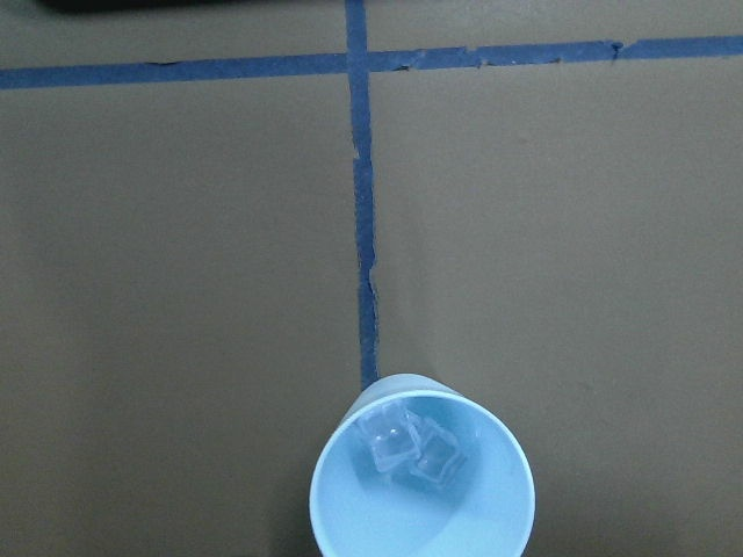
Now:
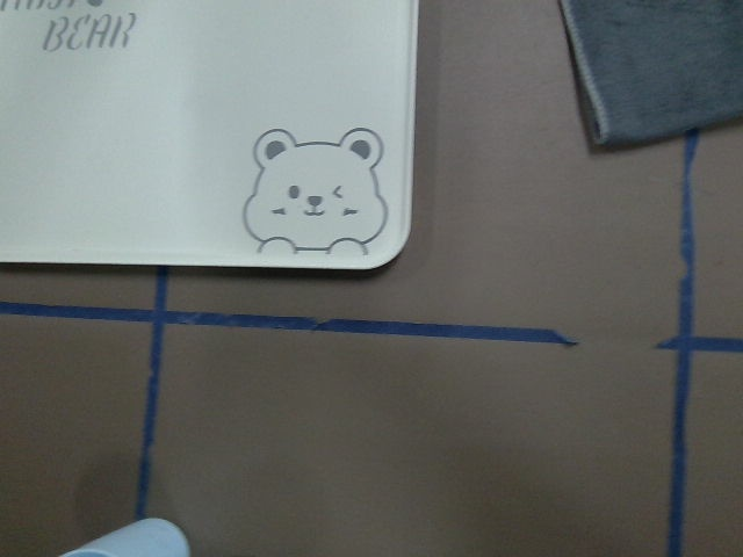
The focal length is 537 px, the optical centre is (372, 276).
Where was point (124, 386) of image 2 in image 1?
[314, 178]
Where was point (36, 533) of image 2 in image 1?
[190, 429]
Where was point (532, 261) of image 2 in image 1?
out of view
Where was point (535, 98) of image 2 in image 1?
out of view
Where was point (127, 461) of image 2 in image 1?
[332, 295]
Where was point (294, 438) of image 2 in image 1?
[601, 225]
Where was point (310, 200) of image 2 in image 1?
out of view
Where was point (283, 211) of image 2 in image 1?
out of view
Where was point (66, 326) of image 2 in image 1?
[200, 91]
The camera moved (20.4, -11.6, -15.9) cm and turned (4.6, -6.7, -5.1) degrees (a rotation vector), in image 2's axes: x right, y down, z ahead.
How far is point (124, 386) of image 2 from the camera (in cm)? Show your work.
Same point in image 1: (314, 178)
Lens distortion: small
Without the rotation = (314, 178) rotated by (-4.6, 6.7, 5.1) degrees = (384, 220)
Shift in x = 384 - 124 = 260 px
Pixels from centre = 384 - 372 = 12 px
Depth = (focal length * move right - pixels from centre * move ahead) / shift = (537 * 20.4 - 12 * (-15.9)) / 260 = (10954.8 - (-190.8)) / 260 = 11145.6 / 260 = 42.9 cm
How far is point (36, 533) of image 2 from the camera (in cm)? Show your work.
Same point in image 1: (190, 429)
Lens distortion: small
Without the rotation = (190, 429) rotated by (-4.6, 6.7, 5.1) degrees = (240, 457)
Shift in x = 240 - 36 = 204 px
Pixels from centre = 240 - 372 = -132 px
Depth = (focal length * move right - pixels from centre * move ahead) / shift = (537 * 20.4 - (-132) * (-15.9)) / 204 = (10954.8 - 2098.8) / 204 = 8856 / 204 = 43.4 cm
